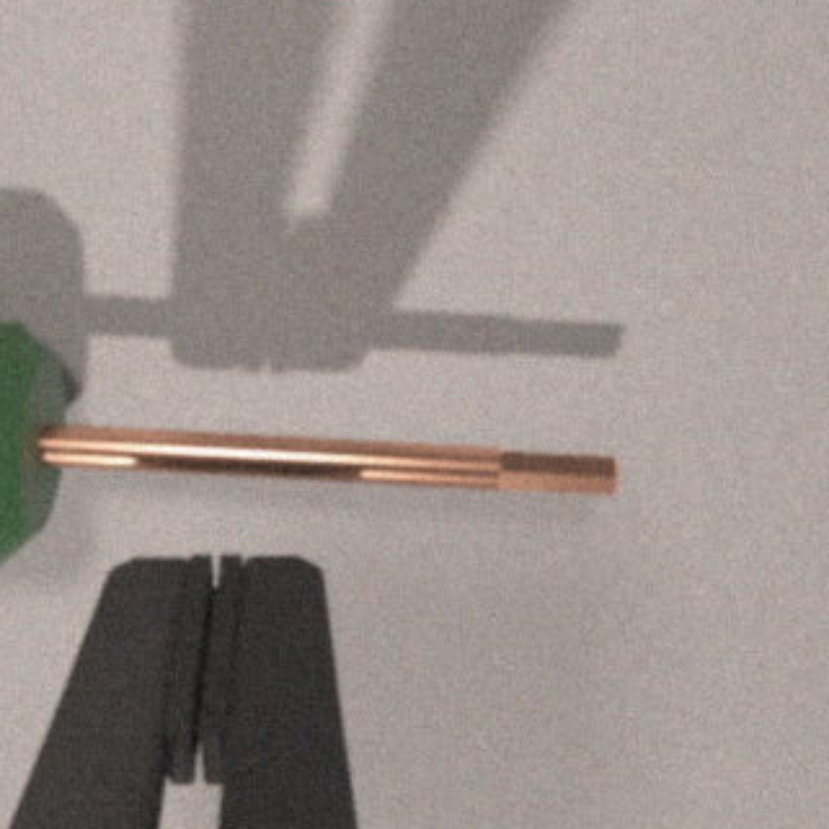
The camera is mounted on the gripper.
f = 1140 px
What's the horizontal offset of pixel <442, 437> from the tool tip in this view?
Should be 0.02 m right.
How far is pixel <442, 437> in front of your fingers, counting only the gripper's forward direction?
0.02 m along the approach axis.
